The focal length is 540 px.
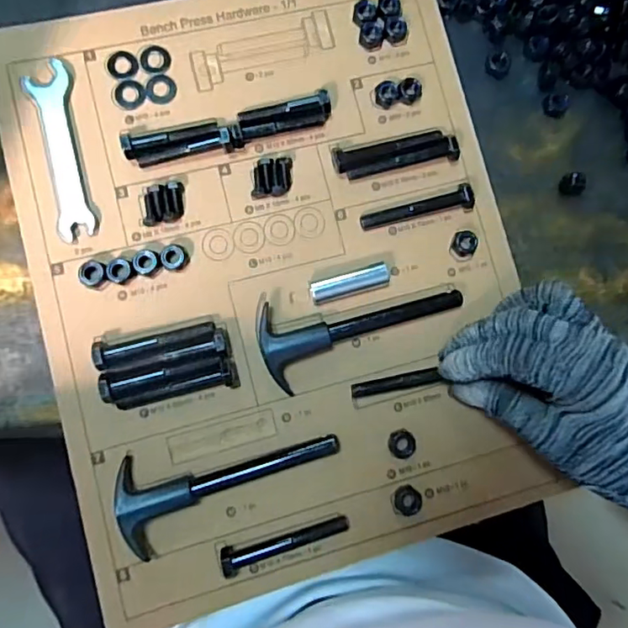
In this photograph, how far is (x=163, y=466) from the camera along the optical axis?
1.120 feet

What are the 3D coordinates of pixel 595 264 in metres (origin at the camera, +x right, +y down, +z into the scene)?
(0.195, -0.036, 0.360)

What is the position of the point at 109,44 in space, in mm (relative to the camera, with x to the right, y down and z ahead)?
(-133, -178, 348)

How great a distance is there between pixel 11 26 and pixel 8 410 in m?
0.24

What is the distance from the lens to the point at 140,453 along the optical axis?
0.34m

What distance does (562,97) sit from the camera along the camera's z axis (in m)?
0.35

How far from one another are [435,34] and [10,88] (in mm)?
282

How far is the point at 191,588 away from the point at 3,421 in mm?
151

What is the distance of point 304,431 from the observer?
34.8cm

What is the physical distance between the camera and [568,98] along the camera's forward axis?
35.6 cm

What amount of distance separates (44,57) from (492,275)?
323 millimetres

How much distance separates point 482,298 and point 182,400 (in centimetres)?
20.2

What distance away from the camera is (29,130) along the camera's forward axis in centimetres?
34.4

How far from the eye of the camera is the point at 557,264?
35.9 cm

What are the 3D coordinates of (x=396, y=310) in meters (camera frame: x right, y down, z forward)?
(0.054, -0.004, 0.347)

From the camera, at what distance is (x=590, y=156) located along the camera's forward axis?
36.4cm

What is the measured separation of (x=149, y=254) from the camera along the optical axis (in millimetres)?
338

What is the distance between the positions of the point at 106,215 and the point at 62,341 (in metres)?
0.08
